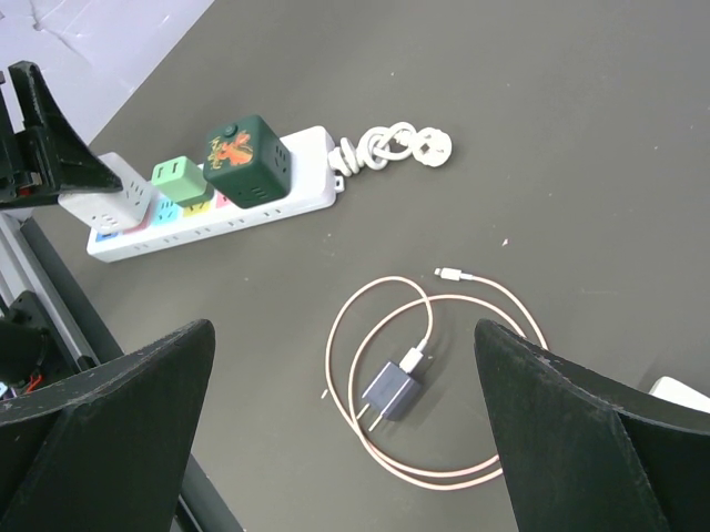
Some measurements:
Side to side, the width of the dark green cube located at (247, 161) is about 3.1 in.
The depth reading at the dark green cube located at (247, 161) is 14.1 in.
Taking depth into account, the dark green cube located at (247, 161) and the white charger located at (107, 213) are 7.5 in apart.
